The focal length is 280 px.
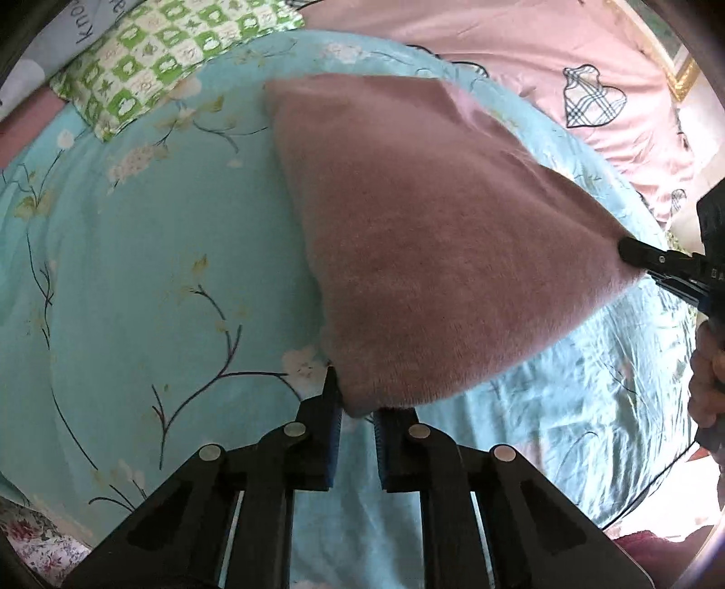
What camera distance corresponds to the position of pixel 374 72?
27.3 cm

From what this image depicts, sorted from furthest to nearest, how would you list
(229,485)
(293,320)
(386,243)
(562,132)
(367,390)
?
1. (562,132)
2. (293,320)
3. (386,243)
4. (367,390)
5. (229,485)

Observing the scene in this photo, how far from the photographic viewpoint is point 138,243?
149mm

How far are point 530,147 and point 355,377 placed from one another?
0.411 meters

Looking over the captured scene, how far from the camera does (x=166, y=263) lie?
150 mm

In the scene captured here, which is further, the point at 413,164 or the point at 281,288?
the point at 281,288

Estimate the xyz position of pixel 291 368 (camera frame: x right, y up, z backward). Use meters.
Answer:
(-0.035, -0.034, -0.145)

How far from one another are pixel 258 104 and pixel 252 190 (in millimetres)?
132

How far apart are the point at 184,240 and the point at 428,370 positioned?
0.553 feet

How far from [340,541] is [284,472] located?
9.8 centimetres

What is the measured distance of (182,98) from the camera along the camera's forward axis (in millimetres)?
214

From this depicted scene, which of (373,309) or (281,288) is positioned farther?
(281,288)

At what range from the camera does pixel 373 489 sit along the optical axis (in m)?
0.127

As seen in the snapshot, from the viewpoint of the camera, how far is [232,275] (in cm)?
15.7

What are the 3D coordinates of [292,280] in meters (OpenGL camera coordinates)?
(-0.039, 0.014, -0.164)

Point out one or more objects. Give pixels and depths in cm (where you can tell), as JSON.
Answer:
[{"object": "green checked pillow", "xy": [167, 49]}, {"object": "turquoise floral bedsheet", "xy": [135, 253], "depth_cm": 14.5}, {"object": "fuzzy pink garment", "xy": [421, 236]}]

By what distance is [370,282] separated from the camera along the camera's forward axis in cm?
11.2

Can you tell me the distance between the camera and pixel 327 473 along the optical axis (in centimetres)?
6.6
